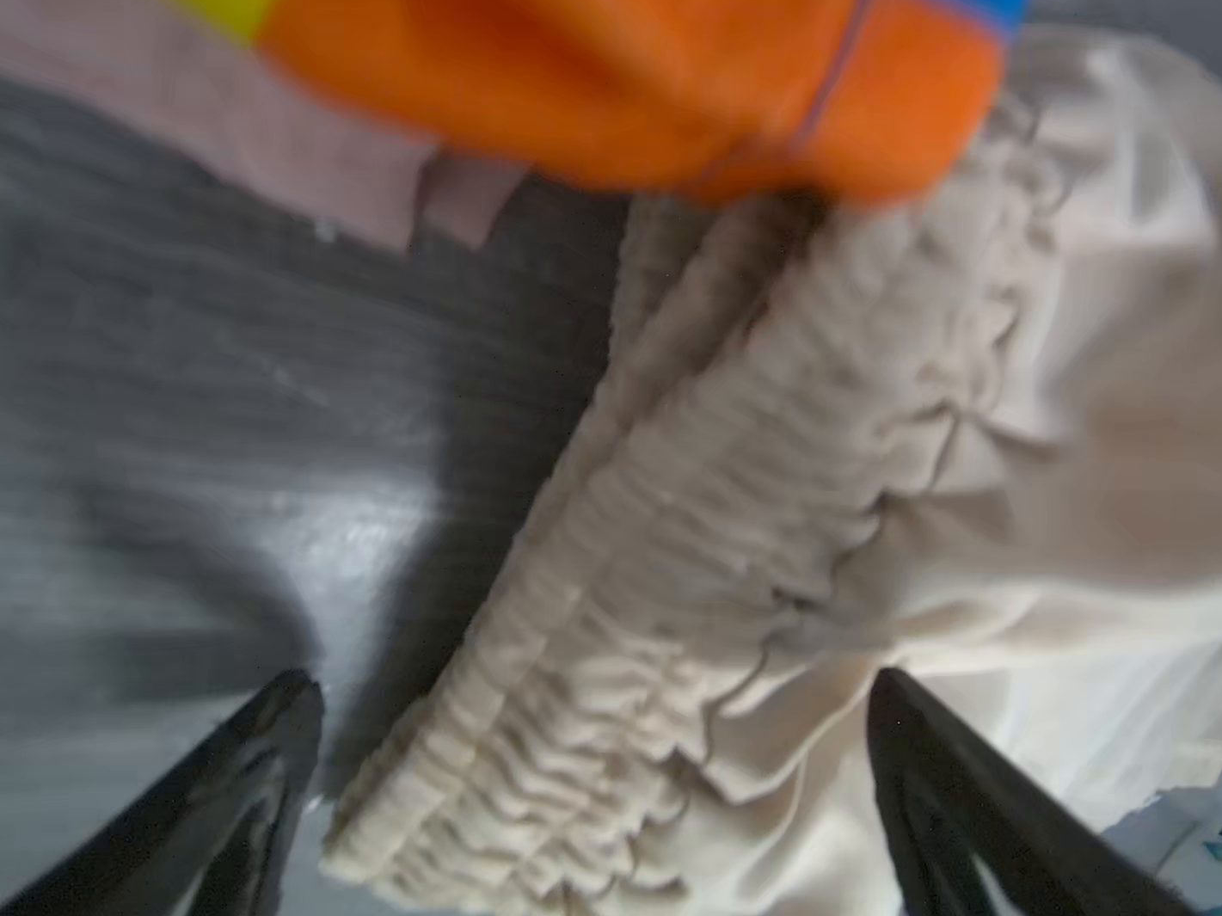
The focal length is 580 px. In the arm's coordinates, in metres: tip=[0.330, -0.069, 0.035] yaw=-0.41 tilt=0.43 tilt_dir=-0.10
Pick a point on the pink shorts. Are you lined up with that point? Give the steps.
Pink shorts: pixel (140, 89)
Going straight down, the gripper lands at: (578, 714)
Gap right in the image: about -0.045 m
Gap up in the image: about 0.086 m
Image right, in the arm's axes = (cos(yaw), sin(yaw)) = (cos(-0.41), sin(-0.41)) = (0.917, -0.399)
Image up, in the arm's axes = (-sin(yaw), cos(yaw)) = (0.399, 0.917)
Move = gap right * image right + gap up * image up = -0.045 * (0.917, -0.399) + 0.086 * (0.399, 0.917) = (-0.007, 0.097) m
Target = tip + move = (0.330, -0.069) + (-0.007, 0.097) = (0.323, 0.028) m
Length of the move = sqrt((-0.007)^2 + 0.097^2) = 0.097 m
Lined up (within 0.02 m)? 0.097 >= 0.02, so no
